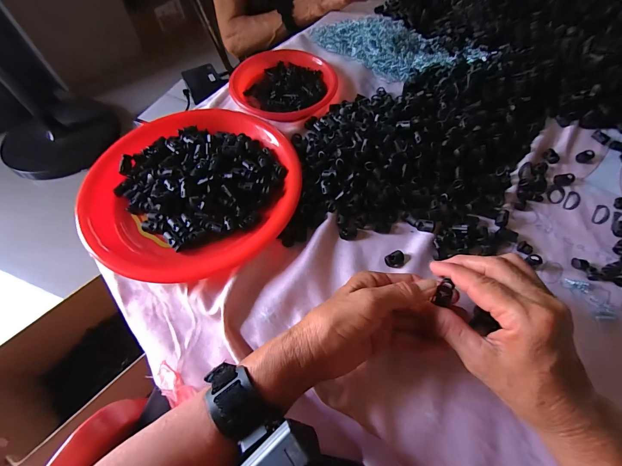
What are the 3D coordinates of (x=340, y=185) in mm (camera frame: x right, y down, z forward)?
(36, -58, 375)

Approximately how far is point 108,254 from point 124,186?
103 millimetres

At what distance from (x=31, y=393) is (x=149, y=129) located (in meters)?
0.655

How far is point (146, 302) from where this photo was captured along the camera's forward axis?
342mm

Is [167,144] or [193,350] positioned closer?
[193,350]

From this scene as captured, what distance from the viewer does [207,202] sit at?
35.6 centimetres

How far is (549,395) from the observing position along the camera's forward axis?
20.2cm

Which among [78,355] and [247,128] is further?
[78,355]

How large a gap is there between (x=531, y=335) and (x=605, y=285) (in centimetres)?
19.5

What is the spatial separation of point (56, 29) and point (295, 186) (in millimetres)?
1392

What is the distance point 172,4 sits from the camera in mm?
1375

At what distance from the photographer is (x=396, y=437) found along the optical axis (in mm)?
254

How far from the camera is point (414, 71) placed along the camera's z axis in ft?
1.598

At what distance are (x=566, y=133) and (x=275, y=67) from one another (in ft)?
1.472

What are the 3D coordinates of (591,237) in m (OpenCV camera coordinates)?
(0.319, 0.005, 0.344)

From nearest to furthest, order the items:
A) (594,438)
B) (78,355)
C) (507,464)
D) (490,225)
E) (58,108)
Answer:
1. (594,438)
2. (507,464)
3. (490,225)
4. (78,355)
5. (58,108)

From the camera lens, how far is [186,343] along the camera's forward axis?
12.46 inches

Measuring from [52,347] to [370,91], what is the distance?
84.5 cm

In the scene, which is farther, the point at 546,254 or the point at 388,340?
the point at 546,254

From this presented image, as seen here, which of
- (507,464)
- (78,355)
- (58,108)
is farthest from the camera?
(58,108)

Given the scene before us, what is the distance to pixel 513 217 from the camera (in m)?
0.361

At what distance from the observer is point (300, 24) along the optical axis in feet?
2.093

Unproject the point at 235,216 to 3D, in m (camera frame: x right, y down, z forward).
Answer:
(-0.090, -0.020, 0.359)
